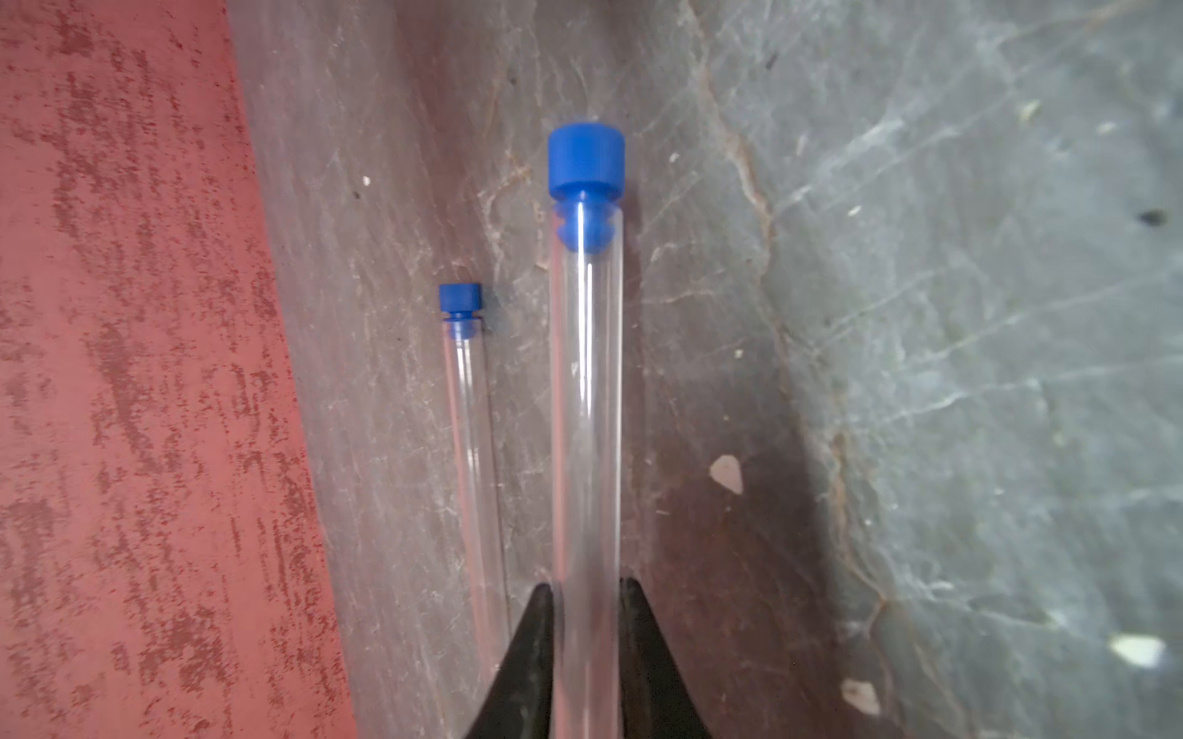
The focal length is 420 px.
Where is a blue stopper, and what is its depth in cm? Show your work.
Pixel: (585, 147)
Edge pixels: (548, 161), (624, 161)
Size in pixels = 624 − 548 = 76 px
Actual size ≈ 1.5 cm
Depth = focal length × actual size ÷ size in pixels = 420 × 1.5 ÷ 76 = 8.3 cm
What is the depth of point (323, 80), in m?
0.269
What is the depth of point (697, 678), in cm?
11.7
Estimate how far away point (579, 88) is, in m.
0.121
